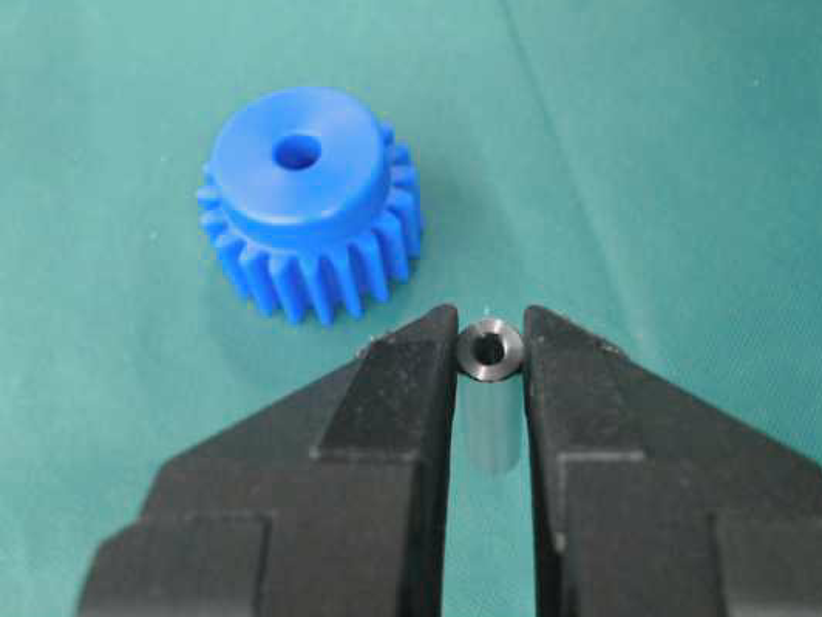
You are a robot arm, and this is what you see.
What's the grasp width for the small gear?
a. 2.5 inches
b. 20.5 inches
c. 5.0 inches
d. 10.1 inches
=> a
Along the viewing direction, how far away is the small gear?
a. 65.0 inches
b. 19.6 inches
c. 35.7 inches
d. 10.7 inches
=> d
